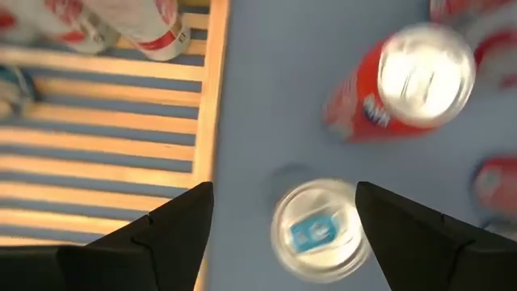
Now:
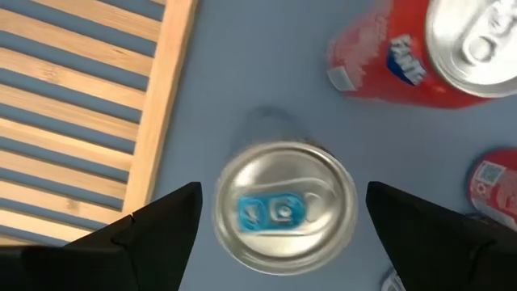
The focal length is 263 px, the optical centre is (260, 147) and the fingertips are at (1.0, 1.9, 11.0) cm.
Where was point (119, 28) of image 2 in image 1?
[167, 131]
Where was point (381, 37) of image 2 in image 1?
[356, 99]
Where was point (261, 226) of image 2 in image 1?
[310, 245]
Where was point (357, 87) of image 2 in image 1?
[352, 134]
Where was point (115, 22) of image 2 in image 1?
[163, 127]
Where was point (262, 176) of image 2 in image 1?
[301, 209]
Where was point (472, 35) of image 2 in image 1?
[409, 87]
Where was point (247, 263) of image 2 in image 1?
[309, 278]
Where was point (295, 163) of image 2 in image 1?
[319, 195]
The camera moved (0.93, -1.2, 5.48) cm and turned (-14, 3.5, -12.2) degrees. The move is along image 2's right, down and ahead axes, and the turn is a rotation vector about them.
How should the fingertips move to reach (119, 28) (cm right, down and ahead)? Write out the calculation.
In image 1: (167, 131)
Lens distortion: small
Corrected for the turn = (167, 131) rotated by (14, -3.5, 12.2) degrees = (156, 40)
Shift in x = 156 − 119 = 37 px
Pixels from centre = 156 − 260 = -104 px
Depth = (focal length × move right − pixels from centre × move ahead) / shift = (263 × 0.93 − (-104) × 5.48) / 37 = (244.59 − (-569.92)) / 37 = 814.51 / 37 = 22.0 cm
Right of the camera ≈ -12.0 cm
Down from the camera ≈ -10.1 cm
From the fingertips = (right, down, depth) − fingertips = (-12.0, -10.1, 22.0) − (1.0, 1.9, 11.0) = (-13.0, -12.0, 11.0) cm
Would closing now pinch that exact spot? no
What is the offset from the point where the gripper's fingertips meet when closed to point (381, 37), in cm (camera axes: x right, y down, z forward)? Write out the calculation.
In image 1: (356, 99)
Lens distortion: small
Corrected for the turn = (356, 99) rotated by (14, -3.5, 12.2) degrees = (359, 52)
Shift in x = 359 − 381 = -22 px
Pixels from centre = 359 − 260 = 99 px
Depth = (focal length × move right − pixels from centre × move ahead) / shift = (263 × 0.93 − 99 × 5.48) / (-22) = (244.59 − 542.52) / (-22) = -297.93 / (-22) = 13.5 cm
Right of the camera = (x − centre x) × depth / focal length = (381 − 260) × 13.5 / 263 = 6.2 cm
Down from the camera = (y − centre y) × depth / focal length = (37 − 147) × 13.5 / 263 = -5.6 cm
From the fingertips = (right, down, depth) − fingertips = (6.2, -5.6, 13.5) − (1.0, 1.9, 11.0) = (5.2, -7.5, 2.5) cm
Would closing now pinch that exact spot? no
